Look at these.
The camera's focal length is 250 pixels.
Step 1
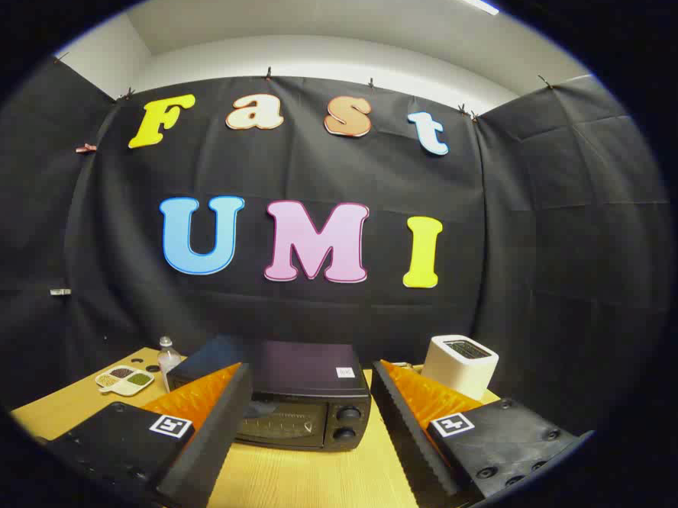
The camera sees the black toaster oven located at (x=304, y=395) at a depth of 0.300 m.
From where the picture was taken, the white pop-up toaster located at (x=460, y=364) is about 0.479 m away.
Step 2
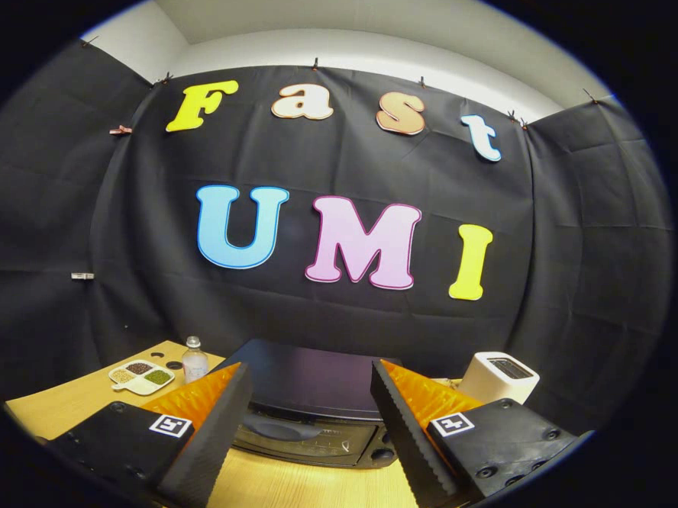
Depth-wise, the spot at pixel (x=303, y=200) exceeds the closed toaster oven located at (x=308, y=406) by 0.538 m.
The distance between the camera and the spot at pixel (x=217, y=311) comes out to 0.752 m.
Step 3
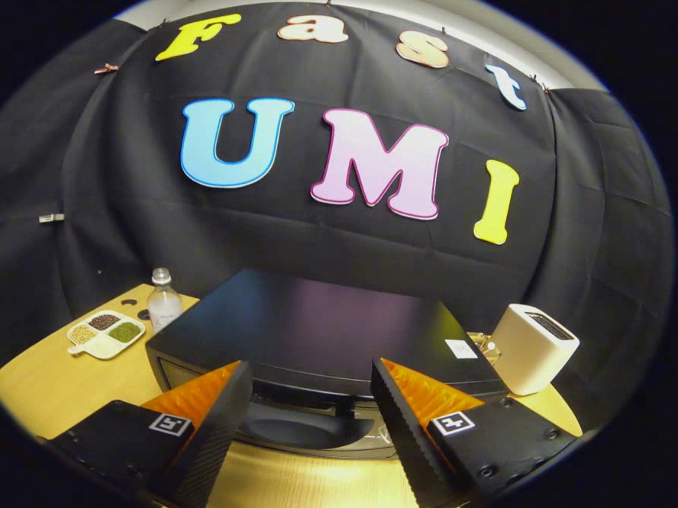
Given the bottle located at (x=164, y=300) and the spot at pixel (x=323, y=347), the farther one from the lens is the bottle located at (x=164, y=300).
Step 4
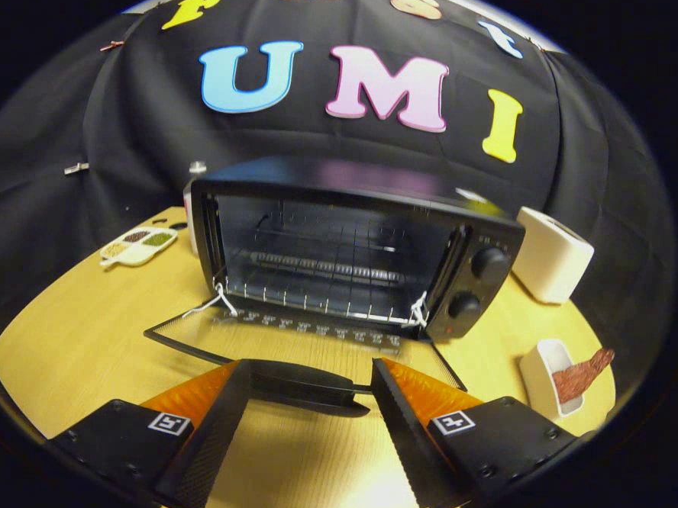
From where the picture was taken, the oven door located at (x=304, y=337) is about 0.279 m away.
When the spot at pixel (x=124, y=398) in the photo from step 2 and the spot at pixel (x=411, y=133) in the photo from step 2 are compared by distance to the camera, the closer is the spot at pixel (x=124, y=398) in the photo from step 2.
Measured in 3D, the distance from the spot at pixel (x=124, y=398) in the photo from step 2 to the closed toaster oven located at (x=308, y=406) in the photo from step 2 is 0.477 m.
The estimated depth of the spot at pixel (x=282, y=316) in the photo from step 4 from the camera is 0.304 m.
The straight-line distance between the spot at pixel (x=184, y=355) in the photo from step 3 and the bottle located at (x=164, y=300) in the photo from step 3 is 0.199 m.
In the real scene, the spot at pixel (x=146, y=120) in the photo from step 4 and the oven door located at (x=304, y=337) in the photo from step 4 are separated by 0.876 m, point to point.
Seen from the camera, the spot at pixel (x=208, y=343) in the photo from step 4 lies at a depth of 0.246 m.
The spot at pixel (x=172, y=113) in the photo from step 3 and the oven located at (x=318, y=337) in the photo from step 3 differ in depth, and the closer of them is the oven located at (x=318, y=337) in the photo from step 3.
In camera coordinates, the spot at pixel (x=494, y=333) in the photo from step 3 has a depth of 0.509 m.
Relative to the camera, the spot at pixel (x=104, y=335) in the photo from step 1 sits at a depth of 0.627 m.
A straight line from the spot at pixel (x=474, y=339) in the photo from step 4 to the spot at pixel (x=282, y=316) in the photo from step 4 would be 0.267 m long.
